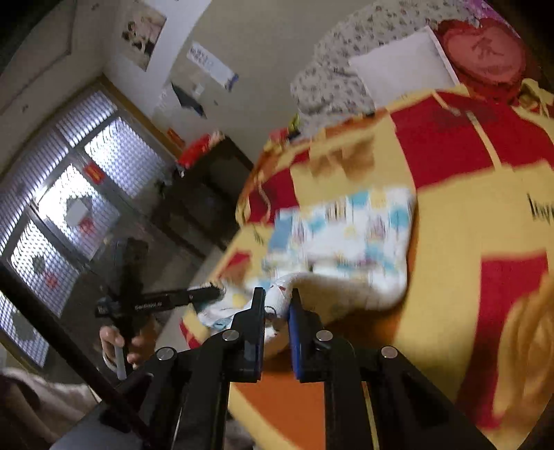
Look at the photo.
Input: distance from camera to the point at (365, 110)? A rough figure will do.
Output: 27 inches
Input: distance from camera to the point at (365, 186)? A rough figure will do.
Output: 12 inches
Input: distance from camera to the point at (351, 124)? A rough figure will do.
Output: 20 inches
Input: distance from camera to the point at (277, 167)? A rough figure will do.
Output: 30 inches
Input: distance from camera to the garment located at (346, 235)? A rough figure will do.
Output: 10 inches
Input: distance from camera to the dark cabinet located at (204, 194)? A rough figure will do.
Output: 94 inches
